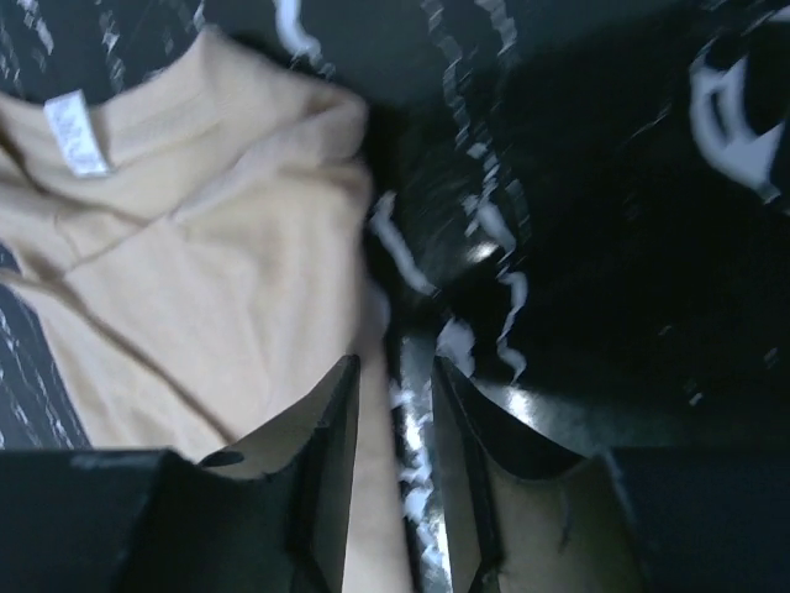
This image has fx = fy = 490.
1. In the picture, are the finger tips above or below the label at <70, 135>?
The finger tips appear below the label at <70, 135> in the picture.
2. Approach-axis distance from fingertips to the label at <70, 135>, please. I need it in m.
0.10 m or so.
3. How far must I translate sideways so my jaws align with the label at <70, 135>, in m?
0.13 m to the left, approximately.
